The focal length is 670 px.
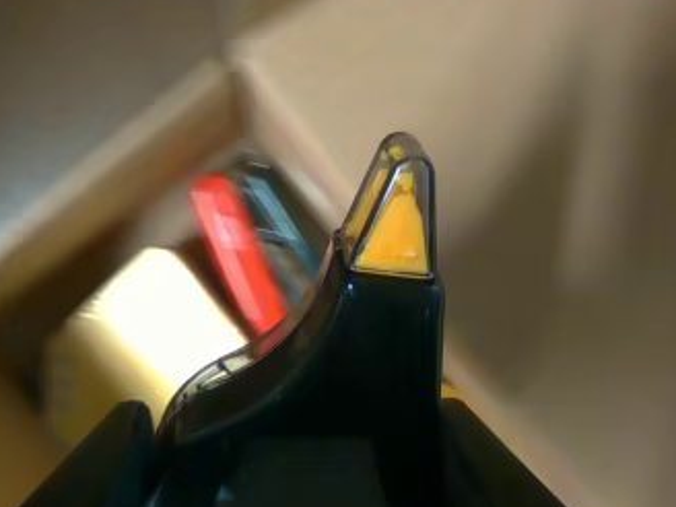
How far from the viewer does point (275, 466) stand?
3.06 inches

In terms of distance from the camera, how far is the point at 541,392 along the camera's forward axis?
0.594 ft

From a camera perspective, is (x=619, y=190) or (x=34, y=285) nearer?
(x=619, y=190)

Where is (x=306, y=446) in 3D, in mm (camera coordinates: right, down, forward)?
(-4, 22, 79)

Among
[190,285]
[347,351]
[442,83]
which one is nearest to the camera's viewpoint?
[347,351]

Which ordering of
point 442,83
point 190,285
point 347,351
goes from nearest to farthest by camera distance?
1. point 347,351
2. point 442,83
3. point 190,285

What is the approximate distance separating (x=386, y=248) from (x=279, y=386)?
0.02 m

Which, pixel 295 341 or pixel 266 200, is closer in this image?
pixel 295 341

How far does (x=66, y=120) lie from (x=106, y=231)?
50mm

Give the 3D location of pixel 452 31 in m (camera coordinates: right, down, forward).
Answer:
(0.029, -0.058, 0.173)

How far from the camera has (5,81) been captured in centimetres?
25.4

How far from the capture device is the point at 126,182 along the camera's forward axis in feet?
0.67

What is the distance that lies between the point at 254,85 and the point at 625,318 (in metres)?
0.12

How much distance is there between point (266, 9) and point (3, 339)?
0.17 metres

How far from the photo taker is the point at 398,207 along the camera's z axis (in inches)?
3.01

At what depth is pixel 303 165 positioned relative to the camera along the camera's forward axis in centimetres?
18.8

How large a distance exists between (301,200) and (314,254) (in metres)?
0.02

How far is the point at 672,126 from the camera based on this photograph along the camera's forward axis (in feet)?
0.60

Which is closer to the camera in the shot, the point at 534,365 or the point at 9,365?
the point at 534,365

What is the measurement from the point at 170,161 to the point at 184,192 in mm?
31

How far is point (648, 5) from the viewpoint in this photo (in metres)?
0.18

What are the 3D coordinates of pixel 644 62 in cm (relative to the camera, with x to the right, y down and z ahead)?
(8.1, -5.1, 18.2)

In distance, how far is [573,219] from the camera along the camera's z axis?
7.10 inches
